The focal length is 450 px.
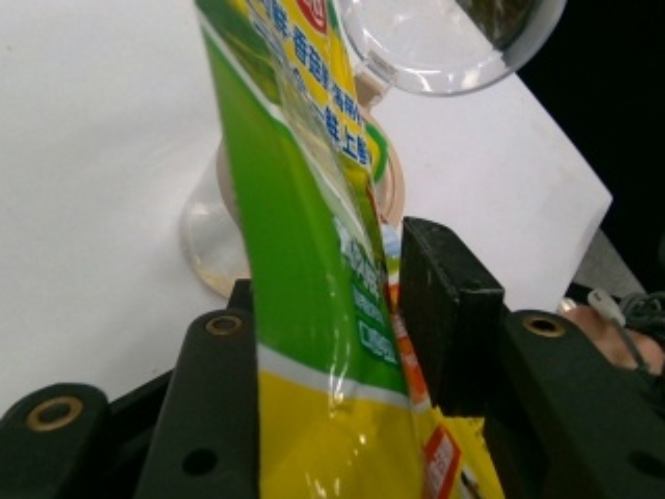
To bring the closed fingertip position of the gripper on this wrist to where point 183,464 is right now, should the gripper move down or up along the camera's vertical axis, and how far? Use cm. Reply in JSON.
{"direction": "down", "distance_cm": 1.8}

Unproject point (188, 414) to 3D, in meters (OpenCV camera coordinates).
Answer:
(-0.018, 0.021, 0.056)

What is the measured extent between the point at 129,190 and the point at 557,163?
0.373 meters

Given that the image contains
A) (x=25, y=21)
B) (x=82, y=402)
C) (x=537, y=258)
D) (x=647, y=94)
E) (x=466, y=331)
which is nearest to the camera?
(x=82, y=402)

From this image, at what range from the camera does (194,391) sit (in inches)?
2.36

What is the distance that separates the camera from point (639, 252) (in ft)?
3.747

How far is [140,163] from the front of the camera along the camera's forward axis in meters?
0.238

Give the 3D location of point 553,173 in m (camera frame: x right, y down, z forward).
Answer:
(0.200, -0.069, 0.418)

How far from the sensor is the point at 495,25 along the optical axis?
0.570 ft

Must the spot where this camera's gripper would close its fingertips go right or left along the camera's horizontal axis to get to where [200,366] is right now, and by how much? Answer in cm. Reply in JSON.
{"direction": "left", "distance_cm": 2.4}

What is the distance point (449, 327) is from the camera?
3.15 inches

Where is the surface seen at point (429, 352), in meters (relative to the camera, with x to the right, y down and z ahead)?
(0.019, 0.020, 0.089)

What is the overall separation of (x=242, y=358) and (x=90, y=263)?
0.585 ft

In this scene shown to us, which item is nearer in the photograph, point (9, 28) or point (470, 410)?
point (470, 410)

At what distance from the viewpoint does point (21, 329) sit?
7.50 inches

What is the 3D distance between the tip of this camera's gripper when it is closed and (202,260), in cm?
14.7

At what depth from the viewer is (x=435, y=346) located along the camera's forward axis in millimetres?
86

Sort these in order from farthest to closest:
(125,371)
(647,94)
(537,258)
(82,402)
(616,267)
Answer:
(616,267), (647,94), (537,258), (125,371), (82,402)

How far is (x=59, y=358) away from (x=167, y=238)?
0.250 ft

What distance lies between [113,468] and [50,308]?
170 mm

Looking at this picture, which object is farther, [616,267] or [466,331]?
[616,267]

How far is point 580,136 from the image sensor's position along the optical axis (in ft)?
3.101

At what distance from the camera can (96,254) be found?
8.44 inches

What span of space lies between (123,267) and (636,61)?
0.901 m

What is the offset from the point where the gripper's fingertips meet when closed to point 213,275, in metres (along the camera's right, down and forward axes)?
(-0.069, 0.008, 0.127)

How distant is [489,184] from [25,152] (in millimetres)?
320

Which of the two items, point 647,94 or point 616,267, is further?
point 616,267
